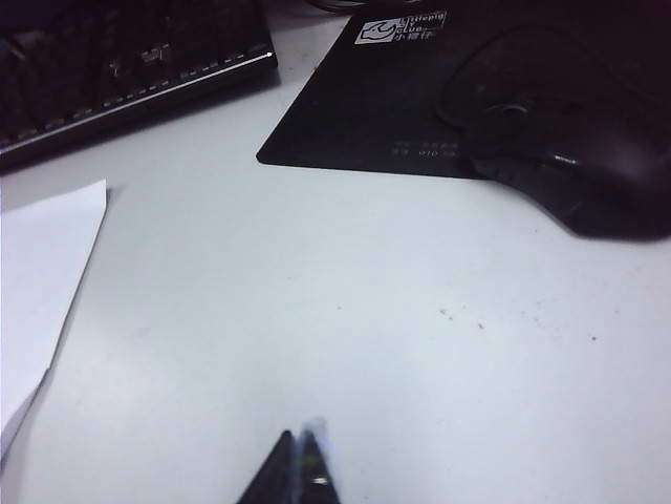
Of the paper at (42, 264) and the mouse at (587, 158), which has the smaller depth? mouse
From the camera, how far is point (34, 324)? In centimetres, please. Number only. 27.1
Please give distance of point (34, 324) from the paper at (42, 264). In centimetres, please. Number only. 5.0
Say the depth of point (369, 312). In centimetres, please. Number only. 22.6
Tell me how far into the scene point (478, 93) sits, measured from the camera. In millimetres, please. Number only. 315
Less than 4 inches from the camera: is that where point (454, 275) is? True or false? False
